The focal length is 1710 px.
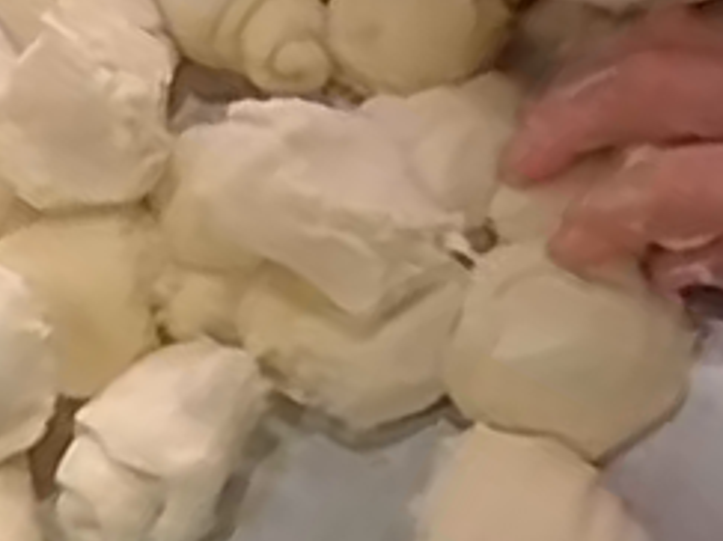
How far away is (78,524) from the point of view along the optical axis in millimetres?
469

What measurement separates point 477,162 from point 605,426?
81 millimetres

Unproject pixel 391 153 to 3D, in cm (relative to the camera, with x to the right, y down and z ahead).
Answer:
(0.8, -3.2, 46.6)

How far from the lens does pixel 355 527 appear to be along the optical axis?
49.0 cm

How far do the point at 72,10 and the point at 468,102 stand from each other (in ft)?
0.362

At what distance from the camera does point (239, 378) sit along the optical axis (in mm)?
462

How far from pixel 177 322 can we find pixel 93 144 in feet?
0.198

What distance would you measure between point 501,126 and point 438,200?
0.031 meters

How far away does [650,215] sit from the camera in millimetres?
432

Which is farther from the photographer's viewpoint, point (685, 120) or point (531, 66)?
point (531, 66)

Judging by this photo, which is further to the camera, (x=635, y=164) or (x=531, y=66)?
(x=531, y=66)

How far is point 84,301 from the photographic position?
1.567 ft

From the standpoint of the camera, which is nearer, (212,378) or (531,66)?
(212,378)

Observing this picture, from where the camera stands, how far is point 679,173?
429mm

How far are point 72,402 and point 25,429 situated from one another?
22mm

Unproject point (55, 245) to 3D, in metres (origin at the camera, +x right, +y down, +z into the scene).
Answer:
(-0.083, -0.007, 0.476)

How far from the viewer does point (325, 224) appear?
44.1cm

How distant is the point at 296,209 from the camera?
0.442 meters

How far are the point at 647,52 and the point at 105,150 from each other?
14.5 centimetres

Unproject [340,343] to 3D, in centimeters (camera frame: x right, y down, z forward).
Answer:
(-0.5, 2.0, 46.3)

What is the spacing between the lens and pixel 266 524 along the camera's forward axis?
1.620ft
